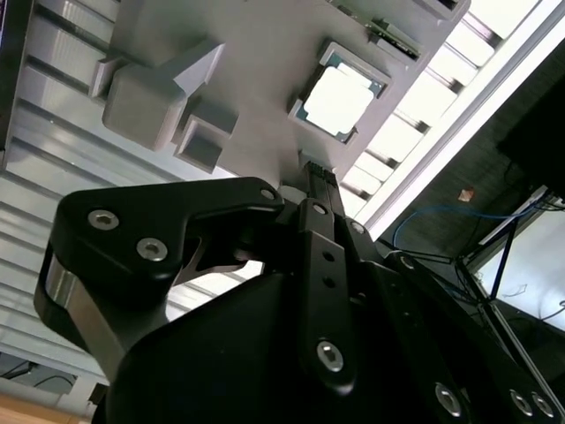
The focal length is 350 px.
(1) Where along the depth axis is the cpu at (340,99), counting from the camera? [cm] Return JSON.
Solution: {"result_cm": 26.5}
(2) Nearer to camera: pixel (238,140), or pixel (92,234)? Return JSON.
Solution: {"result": "pixel (92,234)"}
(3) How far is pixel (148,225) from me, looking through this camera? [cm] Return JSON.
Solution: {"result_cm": 8.2}
